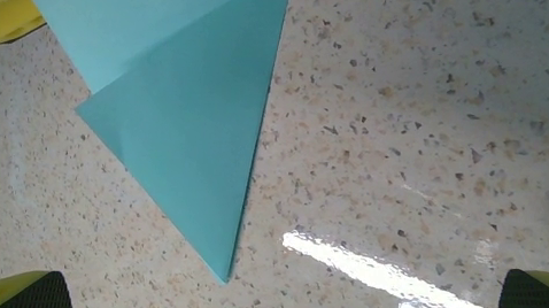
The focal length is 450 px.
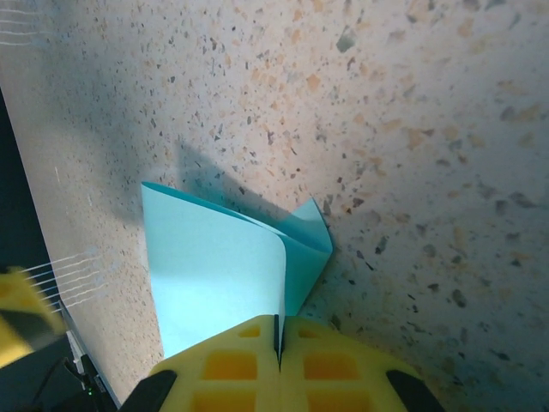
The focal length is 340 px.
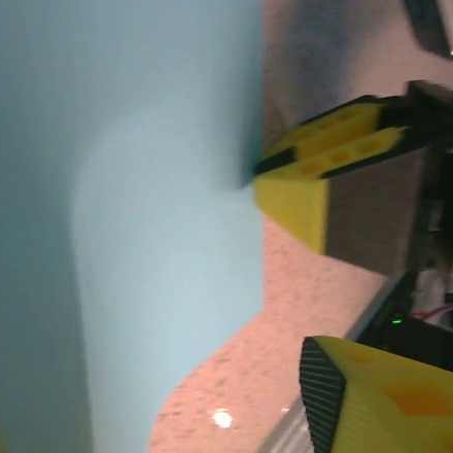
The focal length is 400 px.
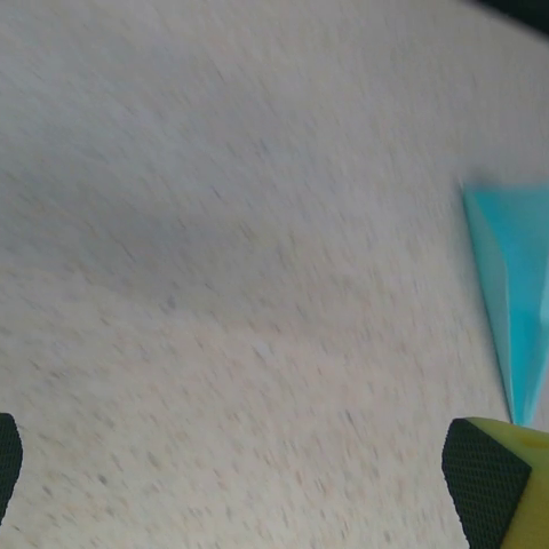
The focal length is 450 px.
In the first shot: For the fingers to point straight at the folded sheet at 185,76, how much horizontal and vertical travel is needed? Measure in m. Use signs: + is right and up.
-0.037, 0.014
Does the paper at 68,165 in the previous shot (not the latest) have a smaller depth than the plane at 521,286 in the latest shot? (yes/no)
Yes.
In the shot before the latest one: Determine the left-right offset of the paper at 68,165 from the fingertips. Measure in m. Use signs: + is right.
-0.039
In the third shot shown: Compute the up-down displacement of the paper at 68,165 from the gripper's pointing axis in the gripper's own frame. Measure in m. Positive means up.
0.028
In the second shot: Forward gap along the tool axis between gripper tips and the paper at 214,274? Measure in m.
0.030
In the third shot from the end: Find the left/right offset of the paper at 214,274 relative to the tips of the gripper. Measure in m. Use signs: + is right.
-0.023
